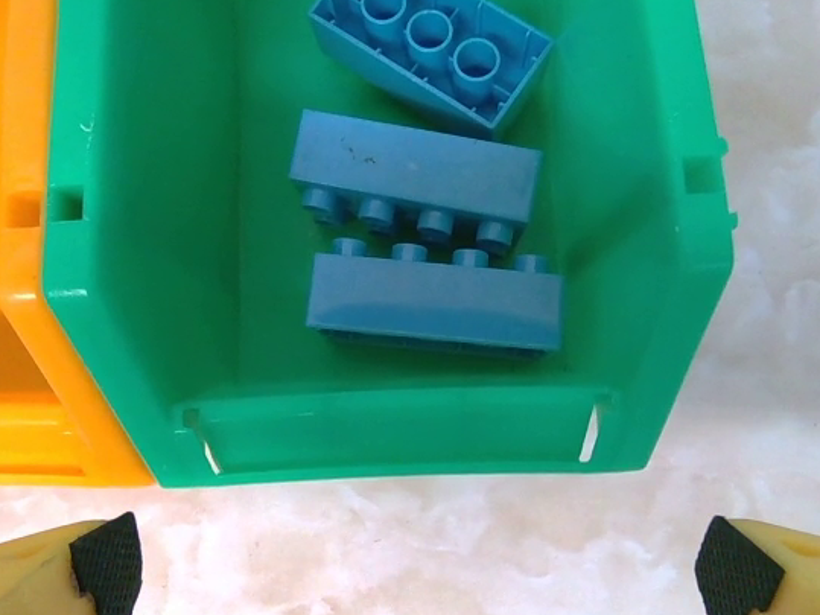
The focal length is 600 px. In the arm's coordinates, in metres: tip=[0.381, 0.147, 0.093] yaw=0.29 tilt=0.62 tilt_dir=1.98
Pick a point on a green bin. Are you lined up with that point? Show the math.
Green bin: pixel (382, 448)
Going straight down, the gripper lands at: (438, 491)
Gap right in the image ~ -0.011 m
Gap up in the image ~ 0.015 m
Image right, in the arm's axes = (cos(yaw), sin(yaw)) = (cos(0.29), sin(0.29)) = (0.958, 0.286)
Image up, in the arm's axes = (-sin(yaw), cos(yaw)) = (-0.286, 0.958)
Move = gap right * image right + gap up * image up = -0.011 * (0.958, 0.286) + 0.015 * (-0.286, 0.958) = (-0.015, 0.011) m
New position = tip + move = (0.381, 0.147) + (-0.015, 0.011) = (0.366, 0.158) m
Length of the move = sqrt((-0.015)**2 + 0.011**2) = 0.019 m
Lined up (within 0.02 m)? 0.019 < 0.02, so yes
